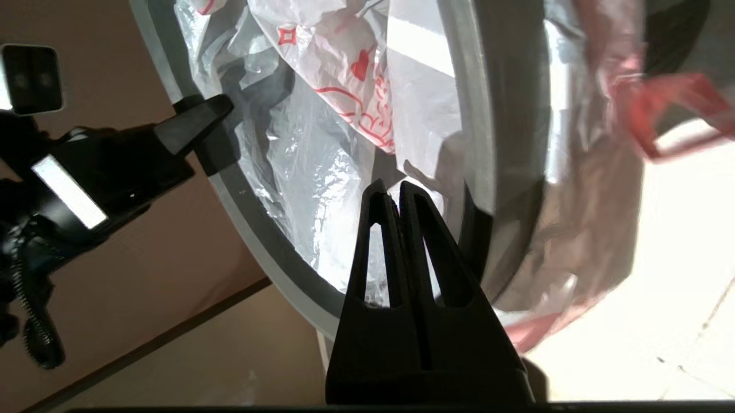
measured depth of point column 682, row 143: 27.3 centimetres
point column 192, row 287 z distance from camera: 66.5 centimetres
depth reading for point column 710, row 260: 28.9 centimetres
